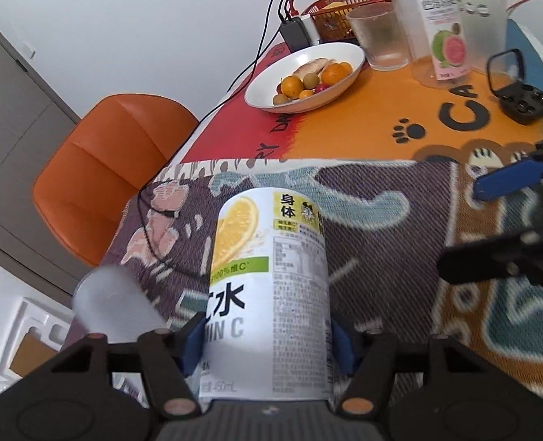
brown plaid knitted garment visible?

nope

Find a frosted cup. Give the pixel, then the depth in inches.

(114,300), 10.0 inches

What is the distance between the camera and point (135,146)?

27.8 inches

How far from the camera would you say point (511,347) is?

5.4 inches

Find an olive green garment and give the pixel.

no olive green garment in this image

